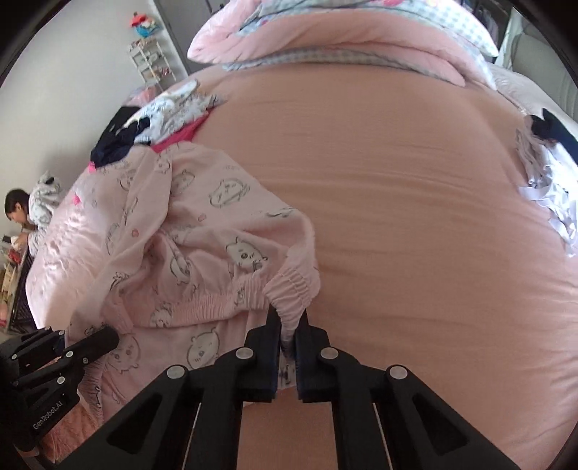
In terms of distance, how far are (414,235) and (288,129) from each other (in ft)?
0.755

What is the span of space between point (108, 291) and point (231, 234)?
0.391ft

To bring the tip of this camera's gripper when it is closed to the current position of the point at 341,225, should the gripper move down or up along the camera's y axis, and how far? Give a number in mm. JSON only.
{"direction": "up", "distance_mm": 58}

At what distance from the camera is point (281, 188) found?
8.80 inches

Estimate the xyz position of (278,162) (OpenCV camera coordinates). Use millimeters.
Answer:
(-12, -106, 250)

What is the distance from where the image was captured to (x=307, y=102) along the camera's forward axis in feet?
1.092

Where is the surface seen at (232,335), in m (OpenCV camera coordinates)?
(-0.040, 0.059, 0.146)

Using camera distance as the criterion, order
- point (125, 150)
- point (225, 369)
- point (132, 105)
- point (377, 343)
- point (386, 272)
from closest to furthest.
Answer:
point (225, 369) < point (377, 343) < point (386, 272) < point (125, 150) < point (132, 105)

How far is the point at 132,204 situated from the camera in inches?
8.06

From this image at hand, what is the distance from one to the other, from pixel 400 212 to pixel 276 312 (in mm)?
142

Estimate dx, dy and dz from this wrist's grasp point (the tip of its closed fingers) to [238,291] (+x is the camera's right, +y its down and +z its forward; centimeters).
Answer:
(-3.6, -0.8, 2.2)

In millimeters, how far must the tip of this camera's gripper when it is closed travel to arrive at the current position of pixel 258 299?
25

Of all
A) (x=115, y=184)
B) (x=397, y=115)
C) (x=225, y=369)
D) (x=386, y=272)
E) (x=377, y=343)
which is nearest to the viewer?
(x=225, y=369)

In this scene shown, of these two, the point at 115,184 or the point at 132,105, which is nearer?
the point at 115,184

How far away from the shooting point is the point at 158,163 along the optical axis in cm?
24.2

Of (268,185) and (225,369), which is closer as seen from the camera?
(225,369)

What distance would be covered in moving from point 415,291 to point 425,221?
67 mm

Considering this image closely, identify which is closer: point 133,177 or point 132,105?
point 133,177

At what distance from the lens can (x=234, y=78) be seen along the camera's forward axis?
21.86 inches

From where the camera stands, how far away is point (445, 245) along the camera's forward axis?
152mm

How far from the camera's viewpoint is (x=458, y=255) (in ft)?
0.474

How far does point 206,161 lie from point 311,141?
0.136 meters

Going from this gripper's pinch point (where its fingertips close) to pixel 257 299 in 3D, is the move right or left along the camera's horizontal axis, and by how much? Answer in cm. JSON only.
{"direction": "left", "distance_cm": 2.2}

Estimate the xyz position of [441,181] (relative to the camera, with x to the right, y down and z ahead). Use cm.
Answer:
(16.1, -7.4, 18.7)

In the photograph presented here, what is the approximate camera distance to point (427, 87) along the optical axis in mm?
320

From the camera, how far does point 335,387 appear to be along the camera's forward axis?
63mm

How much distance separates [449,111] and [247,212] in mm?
394
